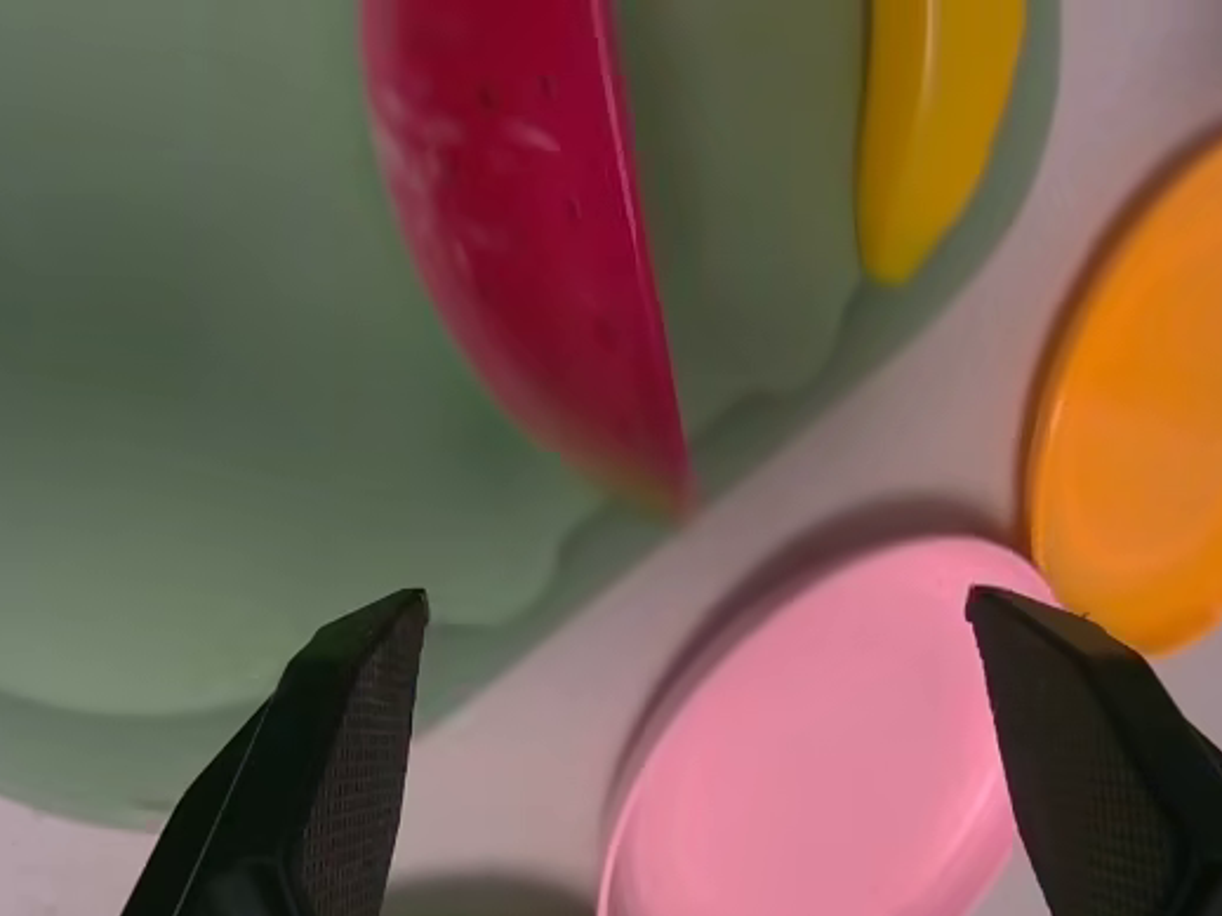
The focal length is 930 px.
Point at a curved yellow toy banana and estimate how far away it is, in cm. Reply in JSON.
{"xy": [942, 64], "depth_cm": 21.2}
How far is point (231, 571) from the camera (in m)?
0.201
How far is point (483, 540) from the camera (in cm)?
22.2
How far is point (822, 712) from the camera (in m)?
0.281
